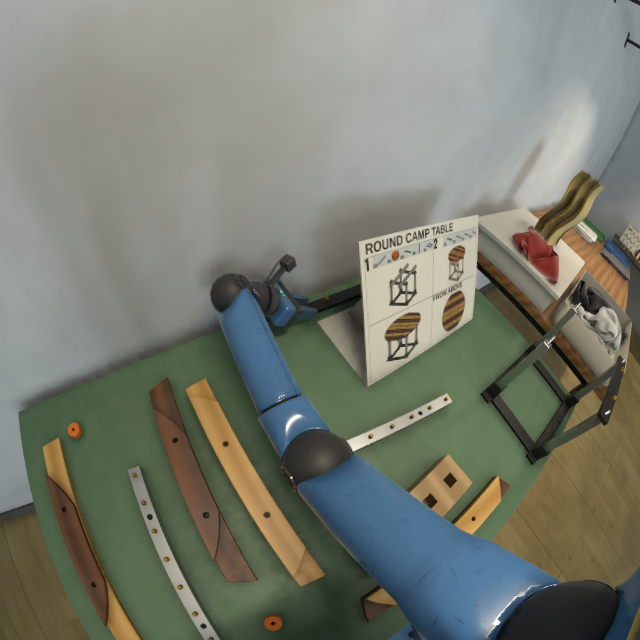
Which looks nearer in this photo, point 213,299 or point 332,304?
point 213,299

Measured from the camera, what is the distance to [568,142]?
106.3 centimetres

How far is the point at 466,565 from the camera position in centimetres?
16.7

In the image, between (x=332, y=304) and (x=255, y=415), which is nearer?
(x=255, y=415)

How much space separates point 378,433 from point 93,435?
0.548 meters

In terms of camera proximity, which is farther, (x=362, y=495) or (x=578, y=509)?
(x=578, y=509)

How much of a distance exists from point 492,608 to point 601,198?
447.6 centimetres

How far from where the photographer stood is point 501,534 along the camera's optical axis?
3.415 ft

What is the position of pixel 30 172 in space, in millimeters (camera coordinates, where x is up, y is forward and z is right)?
(178, 224, -350)

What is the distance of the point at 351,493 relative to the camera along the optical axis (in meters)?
0.280

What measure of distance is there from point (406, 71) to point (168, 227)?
497 millimetres

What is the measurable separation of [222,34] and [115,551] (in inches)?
30.28

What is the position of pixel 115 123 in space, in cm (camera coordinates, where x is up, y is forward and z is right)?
(23.6, 26.0, -24.6)

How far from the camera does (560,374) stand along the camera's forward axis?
1.757 metres

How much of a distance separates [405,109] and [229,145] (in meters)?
0.355

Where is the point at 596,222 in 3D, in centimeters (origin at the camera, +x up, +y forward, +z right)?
(124.3, 266.9, 352.5)

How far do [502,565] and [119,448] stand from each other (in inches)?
23.14

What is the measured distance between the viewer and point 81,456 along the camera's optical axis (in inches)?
16.25

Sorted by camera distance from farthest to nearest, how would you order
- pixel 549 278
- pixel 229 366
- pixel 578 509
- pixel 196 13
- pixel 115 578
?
pixel 578 509, pixel 549 278, pixel 229 366, pixel 115 578, pixel 196 13

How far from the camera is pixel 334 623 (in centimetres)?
32.9

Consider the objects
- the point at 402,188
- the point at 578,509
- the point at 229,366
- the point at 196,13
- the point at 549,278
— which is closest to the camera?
the point at 196,13

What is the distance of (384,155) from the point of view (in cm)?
56.4

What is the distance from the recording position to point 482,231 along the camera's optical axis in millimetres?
892
